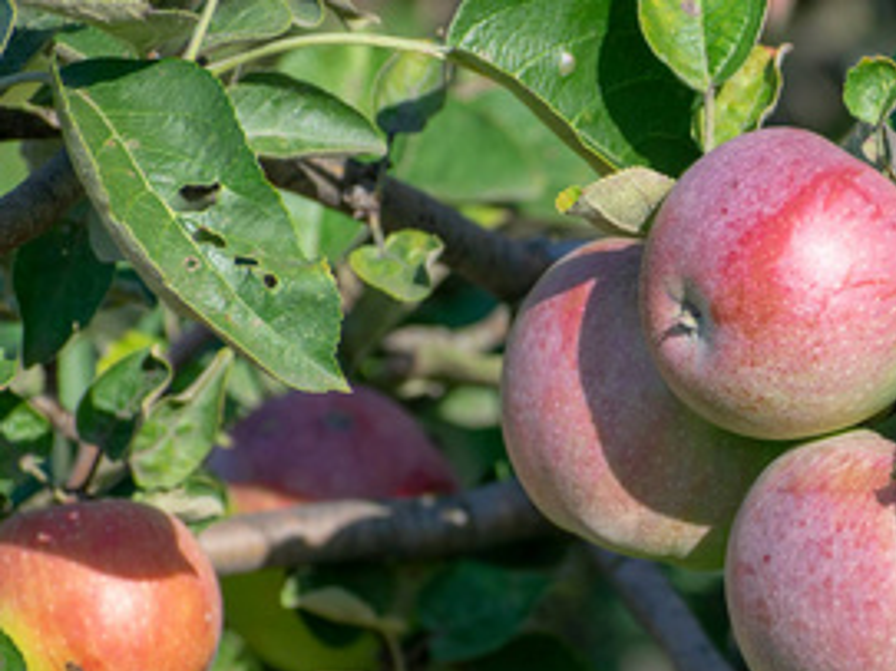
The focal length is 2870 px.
> What distance is the leaf seen at (200, 213) from the camera at?
20.7 inches
> Camera-wise, pixel (894, 543) or the brown branch seen at (705, 666), which is closer?
pixel (894, 543)
> Find the depth of pixel (457, 150).
32.0 inches
> Estimate how far pixel (504, 606) lies from the leaf seen at (200, 213) in the physical scene.
8.4 inches
> distance camera pixel (527, 537)
30.0 inches
> I'd like the distance from the camera to pixel (504, 606).
28.4 inches
